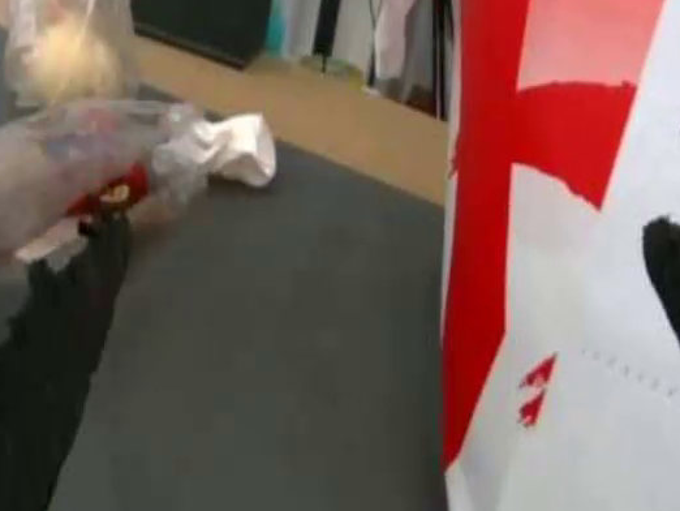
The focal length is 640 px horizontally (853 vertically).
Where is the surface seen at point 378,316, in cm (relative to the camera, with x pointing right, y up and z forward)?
(2.5, -2.9, 41.1)

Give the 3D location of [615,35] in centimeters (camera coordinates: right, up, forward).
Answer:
(9.0, 5.4, 20.4)

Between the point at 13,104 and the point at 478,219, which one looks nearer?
the point at 478,219

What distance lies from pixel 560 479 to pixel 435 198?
14.78 inches

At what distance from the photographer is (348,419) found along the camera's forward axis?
32.9cm

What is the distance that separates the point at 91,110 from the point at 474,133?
10.14 inches

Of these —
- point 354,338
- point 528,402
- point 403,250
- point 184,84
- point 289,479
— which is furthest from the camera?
point 184,84

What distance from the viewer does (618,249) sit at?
21.0 cm

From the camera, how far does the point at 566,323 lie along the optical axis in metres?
0.221

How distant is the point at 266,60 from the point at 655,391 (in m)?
0.673

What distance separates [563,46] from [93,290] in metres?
0.173

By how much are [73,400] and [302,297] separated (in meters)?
0.303

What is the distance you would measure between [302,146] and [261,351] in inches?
11.32

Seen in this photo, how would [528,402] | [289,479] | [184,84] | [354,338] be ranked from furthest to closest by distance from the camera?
[184,84] > [354,338] > [289,479] > [528,402]

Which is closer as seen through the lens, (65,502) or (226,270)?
(65,502)

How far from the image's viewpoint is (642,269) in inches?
8.18

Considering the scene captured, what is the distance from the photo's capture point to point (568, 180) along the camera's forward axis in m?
0.217

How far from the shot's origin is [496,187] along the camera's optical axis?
24.7 cm

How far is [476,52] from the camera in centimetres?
26.5

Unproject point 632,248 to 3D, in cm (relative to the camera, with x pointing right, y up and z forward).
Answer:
(9.6, 0.2, 20.8)

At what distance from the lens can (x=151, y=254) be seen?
390mm

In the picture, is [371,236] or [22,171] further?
[371,236]

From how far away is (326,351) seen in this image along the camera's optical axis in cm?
36.7
